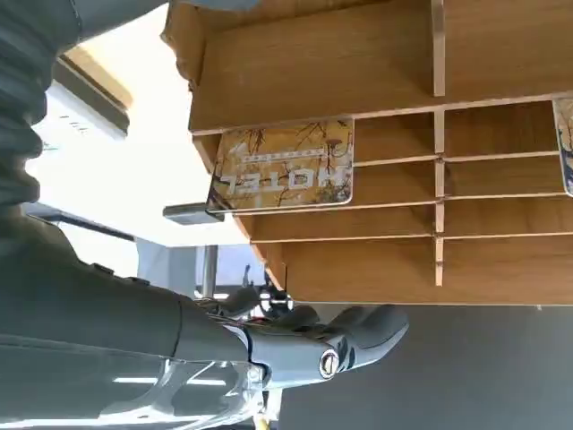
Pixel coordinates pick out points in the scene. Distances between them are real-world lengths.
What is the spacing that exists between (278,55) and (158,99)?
15.4 centimetres

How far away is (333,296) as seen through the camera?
0.248m

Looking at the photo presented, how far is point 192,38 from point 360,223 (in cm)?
11.9

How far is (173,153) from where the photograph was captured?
1.229ft

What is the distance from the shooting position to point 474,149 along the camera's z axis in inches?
5.85

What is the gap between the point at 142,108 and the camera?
0.296 metres

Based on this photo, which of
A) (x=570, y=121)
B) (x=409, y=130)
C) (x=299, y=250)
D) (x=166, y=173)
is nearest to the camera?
(x=570, y=121)

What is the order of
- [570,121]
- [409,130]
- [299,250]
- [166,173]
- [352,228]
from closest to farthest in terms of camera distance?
[570,121]
[409,130]
[352,228]
[299,250]
[166,173]

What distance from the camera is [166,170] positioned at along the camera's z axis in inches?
16.51

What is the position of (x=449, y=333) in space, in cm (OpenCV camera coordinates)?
(13.4, 9.8, 31.1)

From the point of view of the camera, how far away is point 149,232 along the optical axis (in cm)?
69.5

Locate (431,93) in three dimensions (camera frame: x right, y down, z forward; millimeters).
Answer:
(51, -43, 134)

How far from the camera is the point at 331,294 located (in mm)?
248

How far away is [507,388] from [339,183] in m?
0.253

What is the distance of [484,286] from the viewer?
0.730 feet

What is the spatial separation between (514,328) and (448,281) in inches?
4.69

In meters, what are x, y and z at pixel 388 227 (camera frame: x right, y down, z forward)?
(0.053, 0.006, 0.200)

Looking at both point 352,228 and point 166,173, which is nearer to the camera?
point 352,228

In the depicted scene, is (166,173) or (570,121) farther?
(166,173)

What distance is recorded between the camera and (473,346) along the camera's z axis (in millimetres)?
301

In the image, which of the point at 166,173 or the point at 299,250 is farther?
the point at 166,173

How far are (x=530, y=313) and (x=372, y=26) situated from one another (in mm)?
268

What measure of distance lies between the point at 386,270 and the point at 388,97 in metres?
0.133
